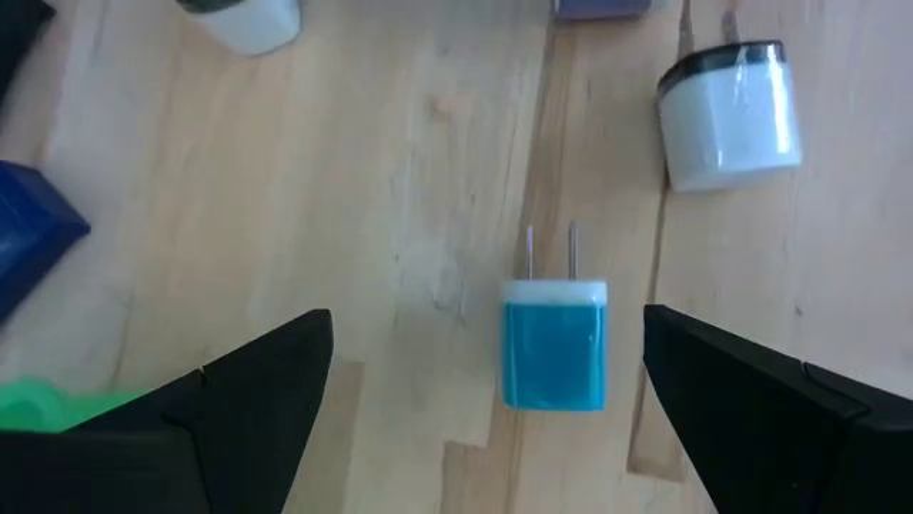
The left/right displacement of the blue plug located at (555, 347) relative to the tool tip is 17 mm right.
